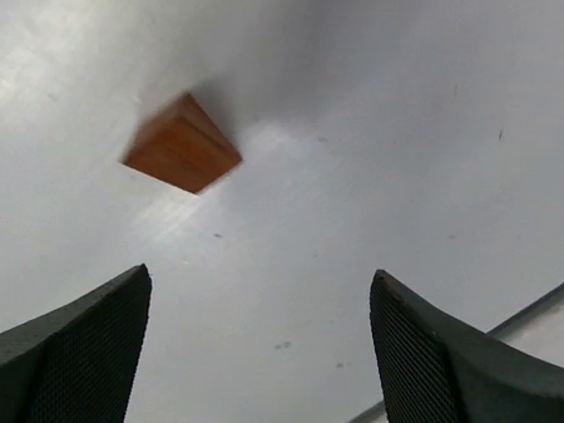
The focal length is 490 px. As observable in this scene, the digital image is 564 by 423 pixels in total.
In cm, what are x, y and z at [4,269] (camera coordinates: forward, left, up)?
(25.1, 14.4, -3.0)

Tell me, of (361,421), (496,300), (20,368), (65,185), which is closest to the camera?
(20,368)

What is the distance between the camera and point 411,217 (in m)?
0.26

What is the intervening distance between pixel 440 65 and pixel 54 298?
9.05 inches

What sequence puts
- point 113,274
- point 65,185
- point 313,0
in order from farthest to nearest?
point 113,274 > point 65,185 > point 313,0

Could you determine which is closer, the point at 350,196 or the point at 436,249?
the point at 350,196

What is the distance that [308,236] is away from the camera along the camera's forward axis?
0.26 meters

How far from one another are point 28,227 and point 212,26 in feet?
0.44

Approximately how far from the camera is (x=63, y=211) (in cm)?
24.0

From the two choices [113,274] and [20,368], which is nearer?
[20,368]

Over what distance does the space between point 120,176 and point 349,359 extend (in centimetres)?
17.6

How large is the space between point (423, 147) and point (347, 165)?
38mm

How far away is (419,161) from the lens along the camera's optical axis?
24.8 centimetres

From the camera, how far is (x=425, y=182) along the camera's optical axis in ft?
0.83

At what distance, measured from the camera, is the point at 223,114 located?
22.7 cm

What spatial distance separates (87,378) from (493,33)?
0.22 meters

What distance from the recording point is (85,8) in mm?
201

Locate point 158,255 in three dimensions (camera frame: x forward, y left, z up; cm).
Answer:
(25.7, 6.5, -2.3)

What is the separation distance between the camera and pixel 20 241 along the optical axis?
24.5 centimetres

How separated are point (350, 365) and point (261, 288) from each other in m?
0.08

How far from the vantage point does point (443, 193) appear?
25.8 cm

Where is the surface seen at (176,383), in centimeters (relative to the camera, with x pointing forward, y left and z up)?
(29.9, 6.5, -10.6)
